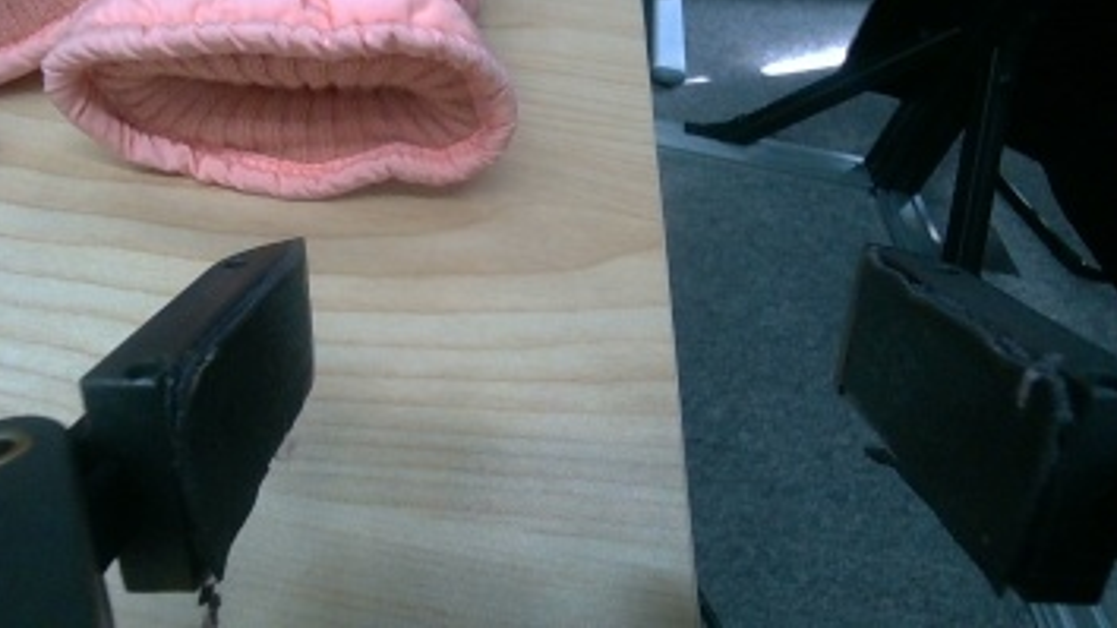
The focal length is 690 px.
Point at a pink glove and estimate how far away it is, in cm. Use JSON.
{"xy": [279, 67], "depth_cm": 14.3}
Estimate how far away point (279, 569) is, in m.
0.111
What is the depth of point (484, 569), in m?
0.115
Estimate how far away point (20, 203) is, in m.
0.156
